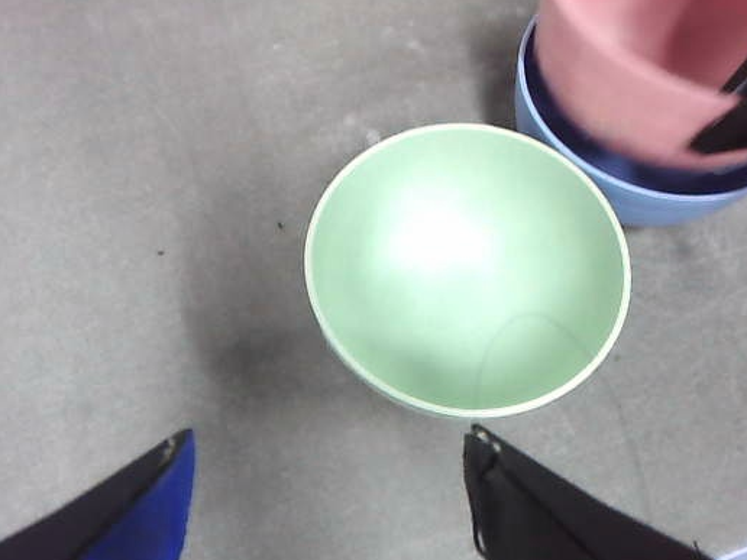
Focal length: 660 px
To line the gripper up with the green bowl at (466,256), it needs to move 0.077m to the right.
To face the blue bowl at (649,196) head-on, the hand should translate 0.150m to the right and 0.015m up.
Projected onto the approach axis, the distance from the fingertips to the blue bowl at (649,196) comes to 0.210m.
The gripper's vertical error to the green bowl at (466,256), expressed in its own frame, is 0.030m down.
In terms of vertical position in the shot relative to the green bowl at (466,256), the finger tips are further down.
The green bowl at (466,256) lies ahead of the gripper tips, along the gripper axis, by 0.263m.
